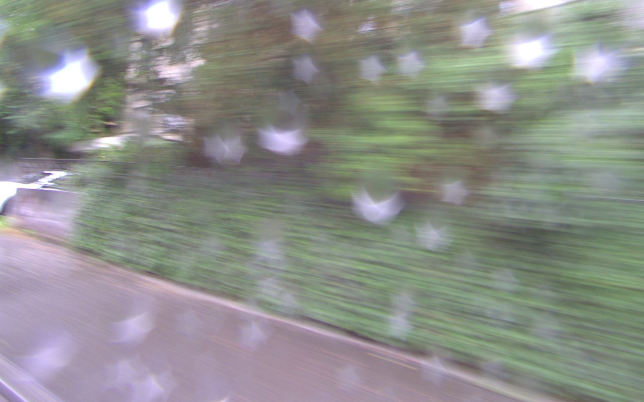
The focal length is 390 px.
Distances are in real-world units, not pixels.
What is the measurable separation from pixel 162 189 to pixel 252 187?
173cm

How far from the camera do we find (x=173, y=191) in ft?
20.5

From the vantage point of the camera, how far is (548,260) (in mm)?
3399

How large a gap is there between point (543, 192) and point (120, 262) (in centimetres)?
614

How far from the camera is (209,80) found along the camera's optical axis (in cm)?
354

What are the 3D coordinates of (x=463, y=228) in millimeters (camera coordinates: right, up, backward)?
(1425, -265, -3882)

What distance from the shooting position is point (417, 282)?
3950 mm

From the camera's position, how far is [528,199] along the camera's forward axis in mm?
3006

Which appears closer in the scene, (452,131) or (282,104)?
(282,104)

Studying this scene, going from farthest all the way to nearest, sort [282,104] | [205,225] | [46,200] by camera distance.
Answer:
[46,200]
[205,225]
[282,104]

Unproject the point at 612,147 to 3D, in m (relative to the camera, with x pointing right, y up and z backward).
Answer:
(2.19, 0.39, -2.88)

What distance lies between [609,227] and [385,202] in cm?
267

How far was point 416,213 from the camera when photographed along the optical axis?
14.2 feet

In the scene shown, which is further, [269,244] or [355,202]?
[269,244]

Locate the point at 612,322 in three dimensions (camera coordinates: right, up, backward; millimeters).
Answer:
(2300, -930, -2983)

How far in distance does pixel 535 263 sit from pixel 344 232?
6.47 ft

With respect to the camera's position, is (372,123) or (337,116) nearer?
(372,123)

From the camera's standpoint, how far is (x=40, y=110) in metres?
13.8

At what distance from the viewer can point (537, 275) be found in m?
3.43

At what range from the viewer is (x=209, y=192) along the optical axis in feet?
19.4

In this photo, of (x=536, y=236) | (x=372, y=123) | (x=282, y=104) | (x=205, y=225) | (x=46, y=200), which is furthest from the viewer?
(x=46, y=200)

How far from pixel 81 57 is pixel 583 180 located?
5024 mm

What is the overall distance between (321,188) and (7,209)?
32.9ft
